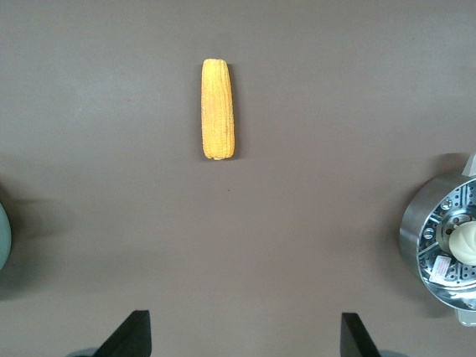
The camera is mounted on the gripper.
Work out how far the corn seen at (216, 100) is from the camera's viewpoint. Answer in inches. around 19.7 in
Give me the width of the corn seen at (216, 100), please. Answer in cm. around 4.8 cm
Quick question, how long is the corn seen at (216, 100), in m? around 0.152 m
